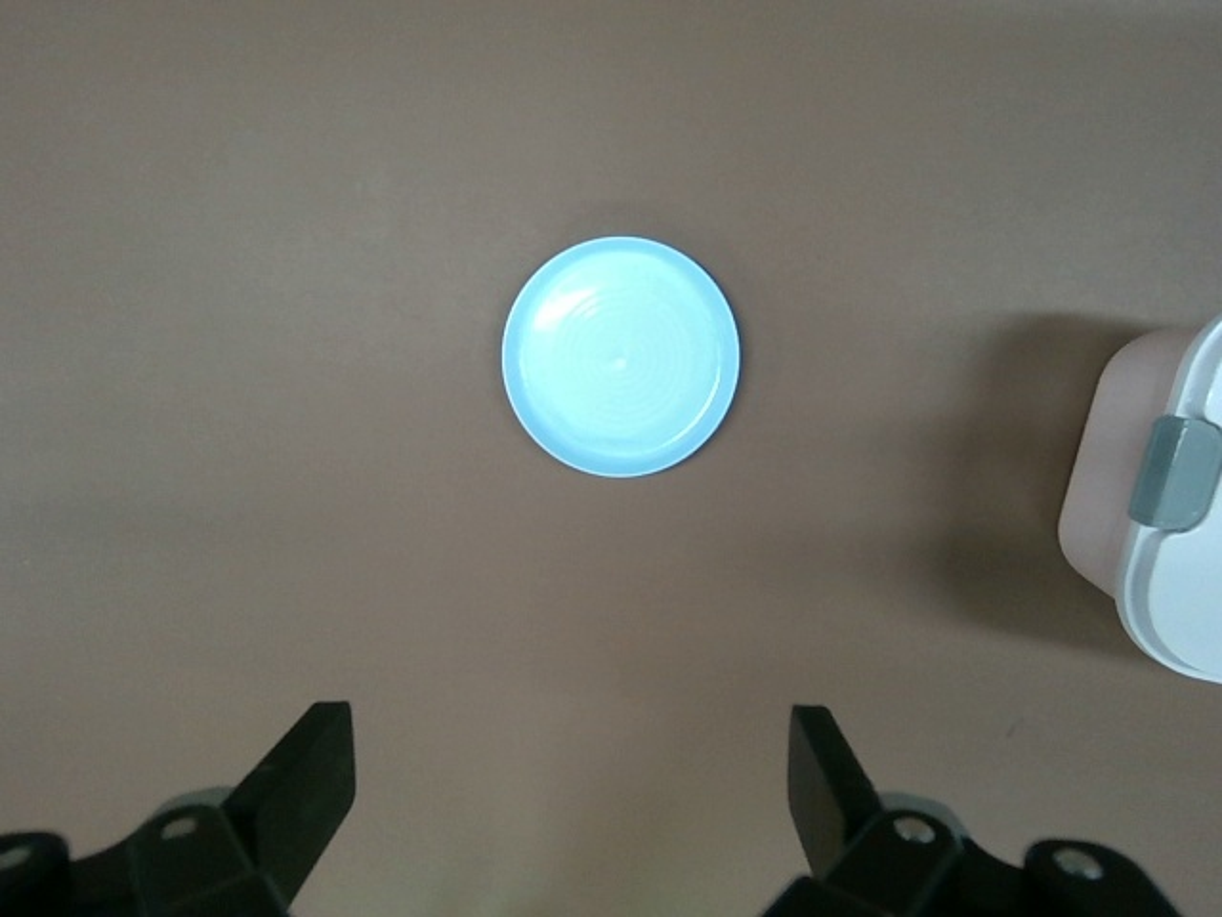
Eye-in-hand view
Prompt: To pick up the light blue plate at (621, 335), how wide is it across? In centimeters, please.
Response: I'd estimate 18.4 centimeters.

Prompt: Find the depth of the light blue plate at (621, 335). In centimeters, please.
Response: About 58.5 centimeters.

